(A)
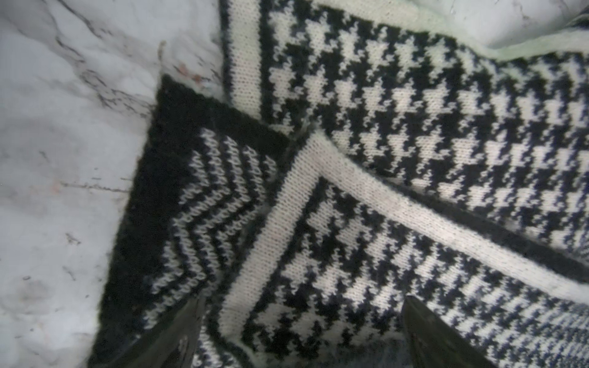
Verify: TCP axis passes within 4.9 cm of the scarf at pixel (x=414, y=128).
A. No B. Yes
A.
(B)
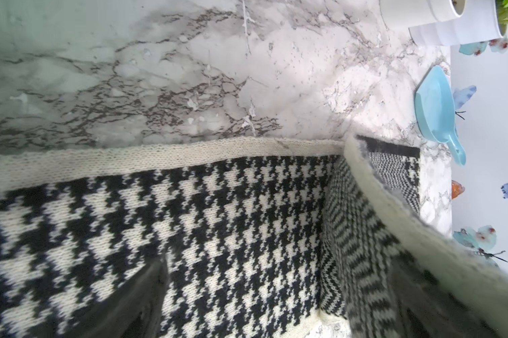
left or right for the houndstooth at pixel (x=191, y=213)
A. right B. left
B.
